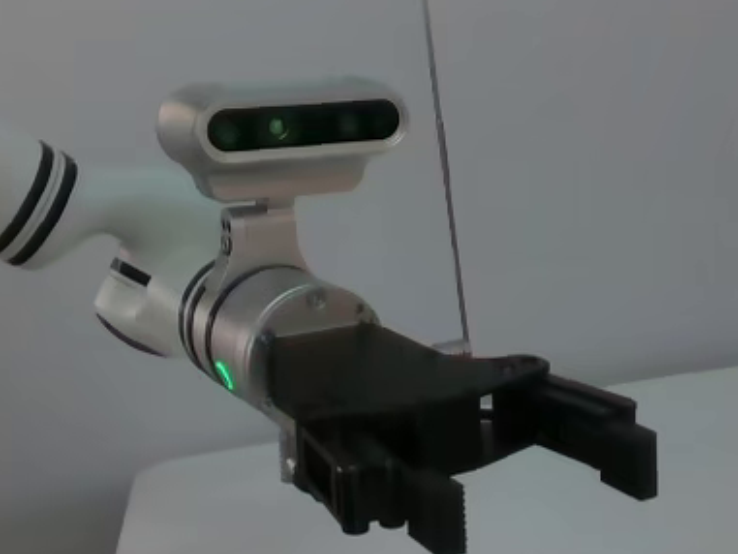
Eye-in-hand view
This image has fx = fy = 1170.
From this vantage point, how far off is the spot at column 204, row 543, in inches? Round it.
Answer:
Measured from the camera, the spot at column 204, row 543 is 26 in away.
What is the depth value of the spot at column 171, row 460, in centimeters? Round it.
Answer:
From the lens, the spot at column 171, row 460 is about 83 cm away.
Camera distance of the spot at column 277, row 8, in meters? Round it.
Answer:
Along the camera's viewing axis, the spot at column 277, row 8 is 0.80 m out.
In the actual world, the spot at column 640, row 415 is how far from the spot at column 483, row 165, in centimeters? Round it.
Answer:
The distance of the spot at column 640, row 415 from the spot at column 483, row 165 is about 21 cm.
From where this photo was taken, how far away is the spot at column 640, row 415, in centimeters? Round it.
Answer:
From the lens, the spot at column 640, row 415 is about 80 cm away.
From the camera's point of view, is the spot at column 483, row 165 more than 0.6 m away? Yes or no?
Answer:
yes
